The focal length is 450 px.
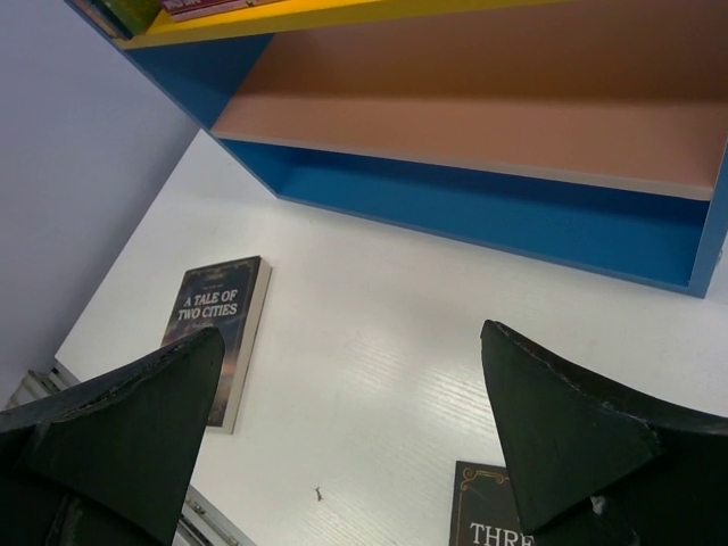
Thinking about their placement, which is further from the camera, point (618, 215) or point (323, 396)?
point (323, 396)

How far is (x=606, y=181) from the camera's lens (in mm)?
273

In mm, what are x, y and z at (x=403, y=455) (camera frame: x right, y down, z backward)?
(33, 158, -395)

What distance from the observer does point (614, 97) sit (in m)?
0.290

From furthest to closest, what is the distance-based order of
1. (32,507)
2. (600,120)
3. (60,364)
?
(60,364) > (600,120) > (32,507)

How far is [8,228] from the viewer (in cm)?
67.3

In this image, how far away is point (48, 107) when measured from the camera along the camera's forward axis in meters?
0.675

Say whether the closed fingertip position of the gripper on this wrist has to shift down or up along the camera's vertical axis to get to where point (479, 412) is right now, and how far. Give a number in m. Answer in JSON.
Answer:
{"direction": "down", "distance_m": 0.096}

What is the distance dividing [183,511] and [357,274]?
0.316 meters

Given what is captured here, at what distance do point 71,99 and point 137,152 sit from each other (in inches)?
4.95

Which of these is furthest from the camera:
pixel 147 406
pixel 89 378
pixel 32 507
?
pixel 89 378

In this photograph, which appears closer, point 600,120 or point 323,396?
point 600,120

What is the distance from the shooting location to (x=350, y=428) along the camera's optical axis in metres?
0.430

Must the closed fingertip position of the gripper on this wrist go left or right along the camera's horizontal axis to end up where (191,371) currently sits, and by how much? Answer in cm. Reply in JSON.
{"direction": "left", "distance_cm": 4.2}

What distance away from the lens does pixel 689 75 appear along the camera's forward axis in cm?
27.2

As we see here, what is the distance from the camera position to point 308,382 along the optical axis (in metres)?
0.476

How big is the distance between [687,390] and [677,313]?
0.196 feet

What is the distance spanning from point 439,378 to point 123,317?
20.43 inches

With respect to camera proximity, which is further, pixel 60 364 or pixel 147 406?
pixel 60 364

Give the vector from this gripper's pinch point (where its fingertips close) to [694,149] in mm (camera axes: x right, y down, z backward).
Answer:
(191, -91, -102)

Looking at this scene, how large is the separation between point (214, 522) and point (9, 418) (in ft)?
1.477

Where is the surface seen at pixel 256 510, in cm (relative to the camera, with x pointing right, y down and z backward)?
(-10.8, 23.0, -43.8)

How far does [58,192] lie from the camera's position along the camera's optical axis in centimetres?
71.3

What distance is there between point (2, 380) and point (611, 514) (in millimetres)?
909

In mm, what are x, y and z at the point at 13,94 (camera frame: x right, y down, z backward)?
(-508, -262, -640)

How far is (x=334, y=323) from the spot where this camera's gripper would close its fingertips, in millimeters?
348

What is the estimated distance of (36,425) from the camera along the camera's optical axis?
6.9 centimetres
